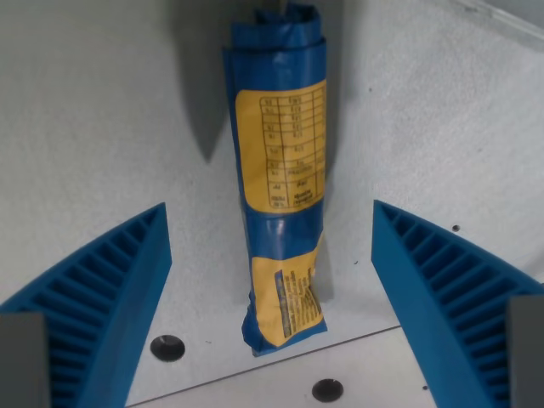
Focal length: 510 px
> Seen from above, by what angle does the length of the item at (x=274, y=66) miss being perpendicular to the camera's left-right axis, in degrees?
0
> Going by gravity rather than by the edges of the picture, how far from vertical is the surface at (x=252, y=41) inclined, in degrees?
54
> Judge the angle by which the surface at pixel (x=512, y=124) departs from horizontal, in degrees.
0
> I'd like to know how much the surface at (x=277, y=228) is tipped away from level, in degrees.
6
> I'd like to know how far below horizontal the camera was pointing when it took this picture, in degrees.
63
